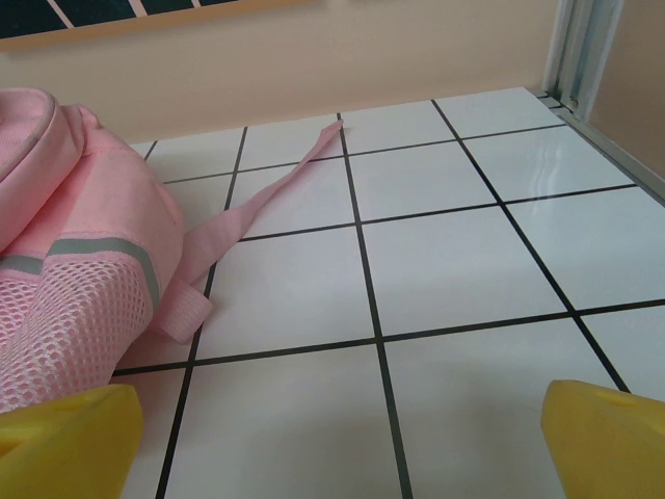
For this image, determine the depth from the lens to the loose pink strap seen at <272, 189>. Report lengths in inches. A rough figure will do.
13 in
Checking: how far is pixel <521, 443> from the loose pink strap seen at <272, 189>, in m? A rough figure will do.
0.24 m
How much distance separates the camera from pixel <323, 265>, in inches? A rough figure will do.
10 in
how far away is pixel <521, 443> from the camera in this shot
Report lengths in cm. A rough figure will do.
16 cm
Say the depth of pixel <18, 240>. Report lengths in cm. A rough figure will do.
20 cm
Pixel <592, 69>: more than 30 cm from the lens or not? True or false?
true
